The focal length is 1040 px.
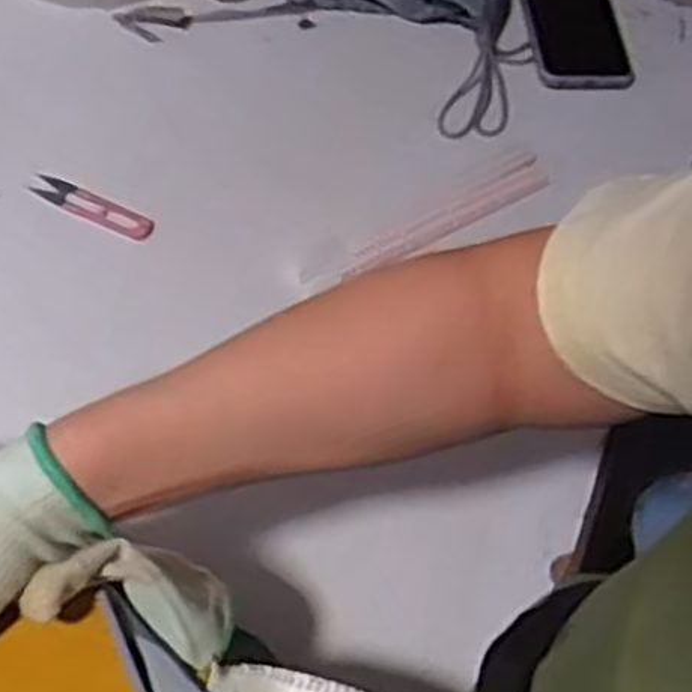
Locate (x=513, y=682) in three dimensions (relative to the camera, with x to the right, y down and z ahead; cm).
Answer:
(7.5, 15.2, 48.5)

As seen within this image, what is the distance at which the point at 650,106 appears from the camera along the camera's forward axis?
0.909 meters

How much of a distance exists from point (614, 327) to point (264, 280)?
43.0 centimetres

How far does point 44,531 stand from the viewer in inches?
15.25

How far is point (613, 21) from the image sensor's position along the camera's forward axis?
92.5 centimetres

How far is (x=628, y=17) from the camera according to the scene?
93.8 cm

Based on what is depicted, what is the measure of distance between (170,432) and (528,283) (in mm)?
151

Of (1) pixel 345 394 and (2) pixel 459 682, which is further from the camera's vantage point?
(2) pixel 459 682

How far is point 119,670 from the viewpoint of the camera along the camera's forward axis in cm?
41.2

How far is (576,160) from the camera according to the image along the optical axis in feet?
2.820

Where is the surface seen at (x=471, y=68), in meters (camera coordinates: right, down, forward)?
(0.106, -0.239, 0.906)

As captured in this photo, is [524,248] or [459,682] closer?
[524,248]

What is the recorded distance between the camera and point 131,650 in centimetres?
41.8

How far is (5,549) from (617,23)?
75.2 cm

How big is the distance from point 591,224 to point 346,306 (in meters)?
0.099

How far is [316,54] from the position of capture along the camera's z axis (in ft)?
2.913

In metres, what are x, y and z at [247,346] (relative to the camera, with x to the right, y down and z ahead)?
(-0.040, 0.000, 0.414)

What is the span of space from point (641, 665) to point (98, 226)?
560mm

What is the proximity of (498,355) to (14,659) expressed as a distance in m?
0.225

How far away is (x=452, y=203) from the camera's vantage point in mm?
826
